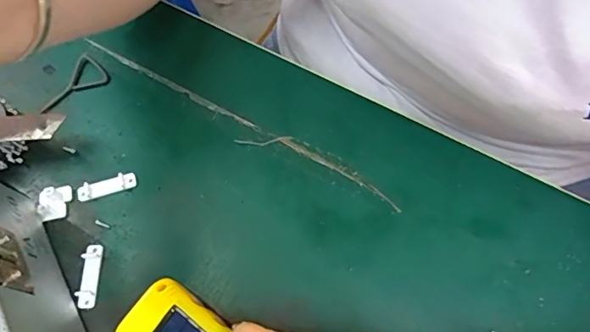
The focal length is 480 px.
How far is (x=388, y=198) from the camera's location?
0.29 metres

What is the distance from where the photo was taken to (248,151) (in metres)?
0.31

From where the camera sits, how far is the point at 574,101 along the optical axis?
20.4 cm

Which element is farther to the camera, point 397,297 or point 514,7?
point 397,297

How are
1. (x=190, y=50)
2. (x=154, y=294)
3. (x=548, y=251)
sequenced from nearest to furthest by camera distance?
(x=154, y=294), (x=548, y=251), (x=190, y=50)

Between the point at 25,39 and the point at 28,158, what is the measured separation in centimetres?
12.5

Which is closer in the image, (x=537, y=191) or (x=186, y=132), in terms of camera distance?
(x=537, y=191)

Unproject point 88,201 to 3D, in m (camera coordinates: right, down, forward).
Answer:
(-0.132, 0.023, 0.304)

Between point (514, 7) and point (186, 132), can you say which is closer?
point (514, 7)

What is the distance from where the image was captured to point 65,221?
0.30m

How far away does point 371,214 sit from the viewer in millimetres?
290

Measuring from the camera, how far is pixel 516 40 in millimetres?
203

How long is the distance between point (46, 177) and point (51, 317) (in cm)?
9.2

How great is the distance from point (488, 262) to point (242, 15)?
1.14 meters

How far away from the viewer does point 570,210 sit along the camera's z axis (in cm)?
28.2

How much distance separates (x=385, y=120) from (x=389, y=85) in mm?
52

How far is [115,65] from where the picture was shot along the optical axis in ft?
1.14

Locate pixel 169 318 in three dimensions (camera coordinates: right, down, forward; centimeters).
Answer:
(-6.4, 7.7, 24.0)

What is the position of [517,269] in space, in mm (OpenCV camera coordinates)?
(127, 59, 272)

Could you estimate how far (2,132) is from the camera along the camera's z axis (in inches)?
11.68

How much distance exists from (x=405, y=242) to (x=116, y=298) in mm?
173

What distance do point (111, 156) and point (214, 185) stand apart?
0.07 m

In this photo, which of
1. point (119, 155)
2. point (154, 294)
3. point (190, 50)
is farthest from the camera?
point (190, 50)
